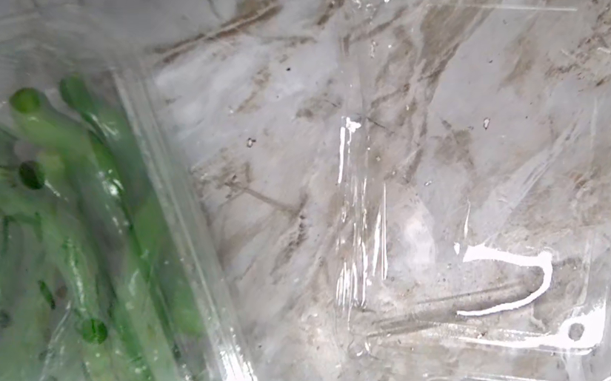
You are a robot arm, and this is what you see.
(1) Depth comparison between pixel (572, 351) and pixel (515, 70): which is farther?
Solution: Pixel (572, 351)
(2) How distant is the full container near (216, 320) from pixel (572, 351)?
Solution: 175 mm
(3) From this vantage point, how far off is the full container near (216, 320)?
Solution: 246 mm
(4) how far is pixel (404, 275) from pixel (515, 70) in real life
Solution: 103 mm
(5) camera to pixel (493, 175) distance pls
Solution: 217 mm
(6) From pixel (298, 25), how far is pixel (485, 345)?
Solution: 167 mm
